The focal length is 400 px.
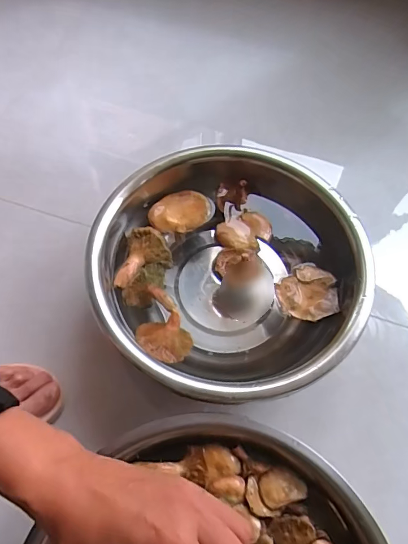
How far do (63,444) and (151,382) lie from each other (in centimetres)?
24.4

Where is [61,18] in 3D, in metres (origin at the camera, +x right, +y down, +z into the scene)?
(-0.296, -0.527, 0.840)

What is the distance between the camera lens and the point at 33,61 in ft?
2.722

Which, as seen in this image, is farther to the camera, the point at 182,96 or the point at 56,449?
the point at 182,96

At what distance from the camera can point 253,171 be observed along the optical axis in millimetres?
553

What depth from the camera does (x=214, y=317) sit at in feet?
1.906

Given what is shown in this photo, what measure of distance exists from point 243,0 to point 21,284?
2.719 ft

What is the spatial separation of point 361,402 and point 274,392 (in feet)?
0.628

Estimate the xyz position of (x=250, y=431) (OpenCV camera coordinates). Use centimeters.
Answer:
(4.7, 15.9, 40.3)

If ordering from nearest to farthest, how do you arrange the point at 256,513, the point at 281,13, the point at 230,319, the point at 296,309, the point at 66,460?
the point at 66,460
the point at 256,513
the point at 296,309
the point at 230,319
the point at 281,13

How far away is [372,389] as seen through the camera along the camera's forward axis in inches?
21.01

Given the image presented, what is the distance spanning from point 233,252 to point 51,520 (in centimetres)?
35.3

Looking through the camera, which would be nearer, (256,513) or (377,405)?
(256,513)

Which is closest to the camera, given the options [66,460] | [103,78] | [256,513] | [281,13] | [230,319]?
[66,460]

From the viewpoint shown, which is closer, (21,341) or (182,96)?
(21,341)

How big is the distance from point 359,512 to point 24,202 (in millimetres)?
609

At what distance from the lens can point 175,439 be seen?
16.03 inches

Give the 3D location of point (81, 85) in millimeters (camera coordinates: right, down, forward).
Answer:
(-239, -363, 782)

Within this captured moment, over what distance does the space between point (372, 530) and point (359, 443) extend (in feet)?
0.480

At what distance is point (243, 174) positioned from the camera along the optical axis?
1.845ft

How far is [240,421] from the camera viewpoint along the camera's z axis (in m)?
0.403

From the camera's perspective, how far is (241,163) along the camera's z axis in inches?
21.77

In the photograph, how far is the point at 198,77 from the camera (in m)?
0.824
